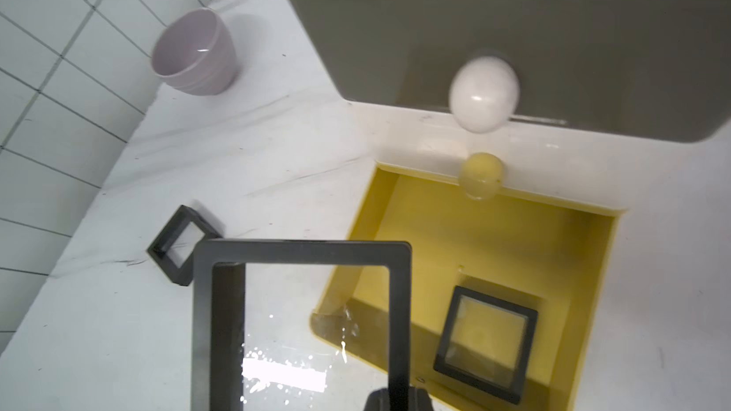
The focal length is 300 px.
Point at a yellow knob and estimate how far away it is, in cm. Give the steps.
Location: (481, 173)
Opposite edges: (460, 171), (501, 181)
Apparent size = sqrt((501 - 460)^2 + (181 - 171)^2) = 42 px
Real size: about 2.7 cm
Distance from the camera = focal length * real size / apparent size = 300 * 2.7 / 42 = 19.3 cm
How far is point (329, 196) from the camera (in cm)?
34.9
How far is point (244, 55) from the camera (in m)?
0.470
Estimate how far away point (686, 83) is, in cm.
11.3
